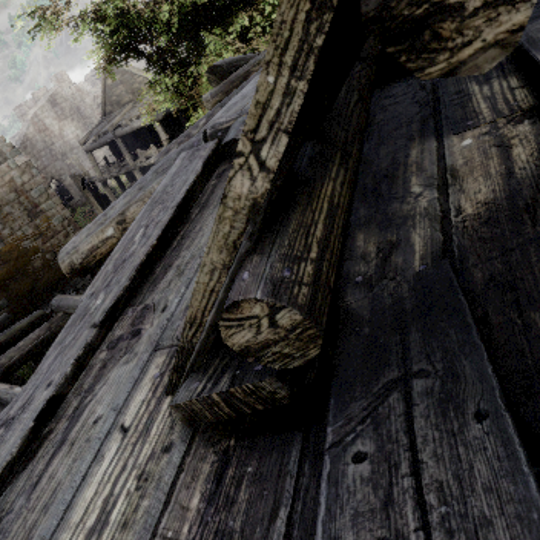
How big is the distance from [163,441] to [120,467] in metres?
0.16

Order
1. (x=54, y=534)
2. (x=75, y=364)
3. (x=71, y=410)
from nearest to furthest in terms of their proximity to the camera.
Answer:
(x=54, y=534) → (x=71, y=410) → (x=75, y=364)

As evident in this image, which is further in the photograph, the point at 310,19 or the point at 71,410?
the point at 71,410

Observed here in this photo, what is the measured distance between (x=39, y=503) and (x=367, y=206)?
163cm

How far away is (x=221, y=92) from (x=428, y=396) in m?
8.16

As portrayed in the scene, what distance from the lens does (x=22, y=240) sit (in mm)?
23471

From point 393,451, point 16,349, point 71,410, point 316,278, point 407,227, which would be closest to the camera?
point 393,451

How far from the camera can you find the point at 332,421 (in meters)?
1.21

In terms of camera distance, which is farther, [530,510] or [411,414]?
[411,414]

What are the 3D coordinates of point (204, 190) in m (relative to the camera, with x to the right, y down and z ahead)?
(-0.45, -0.56, 3.37)

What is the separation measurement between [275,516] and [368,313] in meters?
0.63

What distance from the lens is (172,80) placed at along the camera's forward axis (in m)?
16.6

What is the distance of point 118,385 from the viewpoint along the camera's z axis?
2.02 metres

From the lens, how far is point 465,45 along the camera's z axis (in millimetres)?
700

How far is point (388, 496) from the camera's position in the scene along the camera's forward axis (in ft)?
3.10

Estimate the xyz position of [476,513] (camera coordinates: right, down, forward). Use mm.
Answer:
(333, 387, 842)

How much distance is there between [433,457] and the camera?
97cm

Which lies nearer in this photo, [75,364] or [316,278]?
[316,278]

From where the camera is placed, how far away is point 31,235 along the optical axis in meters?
23.7

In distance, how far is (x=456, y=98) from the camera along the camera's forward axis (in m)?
2.43

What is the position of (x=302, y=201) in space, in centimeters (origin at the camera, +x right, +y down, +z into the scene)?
(9, -19, 128)

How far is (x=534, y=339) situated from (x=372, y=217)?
0.92m

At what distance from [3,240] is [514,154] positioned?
82.1ft
